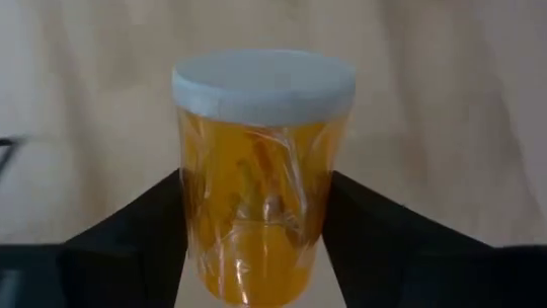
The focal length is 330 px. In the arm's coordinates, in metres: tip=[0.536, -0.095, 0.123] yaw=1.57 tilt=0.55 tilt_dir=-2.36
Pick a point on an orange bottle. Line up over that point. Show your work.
Orange bottle: pixel (259, 175)
Spot straight below the gripper: (258, 185)
Gap right in the picture ≈ 0.012 m
Gap up in the picture ≈ 0.008 m
Picture right, in the arm's axes = (cos(yaw), sin(yaw)) = (cos(1.57), sin(1.57)) = (0.001, 1.000)
Picture up, in the arm's axes = (-sin(yaw), cos(yaw)) = (-1.000, 0.001)
Move = gap right × picture right + gap up × picture up = 0.012 × (0.001, 1.000) + 0.008 × (-1.000, 0.001) = (-0.008, 0.012) m
New position = tip + move = (0.536, -0.095) + (-0.008, 0.012) = (0.528, -0.083) m
Length of the move = √((-0.008)² + 0.012²) = 0.014 m
Lined up already (within 0.02 m)? 0.014 < 0.02, so yes
